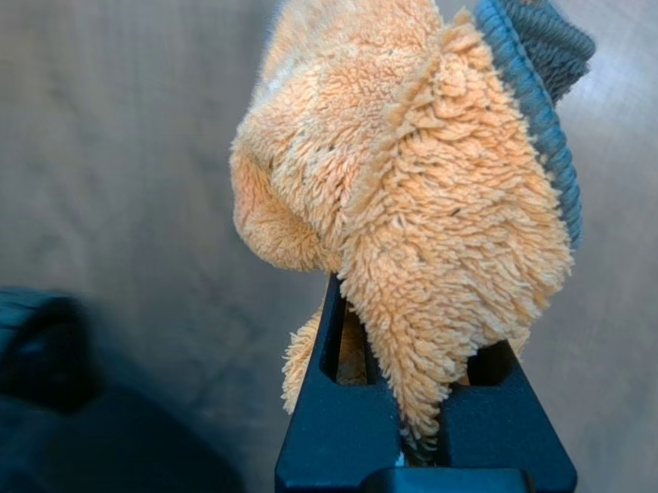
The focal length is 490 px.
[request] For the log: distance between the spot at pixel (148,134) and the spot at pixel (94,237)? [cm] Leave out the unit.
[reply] 12.6
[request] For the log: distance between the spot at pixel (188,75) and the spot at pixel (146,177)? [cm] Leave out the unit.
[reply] 10.6
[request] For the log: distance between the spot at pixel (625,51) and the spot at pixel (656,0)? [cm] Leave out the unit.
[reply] 3.9
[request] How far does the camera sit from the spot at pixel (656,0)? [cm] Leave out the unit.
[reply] 33.9
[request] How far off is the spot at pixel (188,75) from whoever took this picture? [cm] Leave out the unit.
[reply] 42.6
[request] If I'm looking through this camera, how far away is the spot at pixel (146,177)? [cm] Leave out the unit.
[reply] 46.7
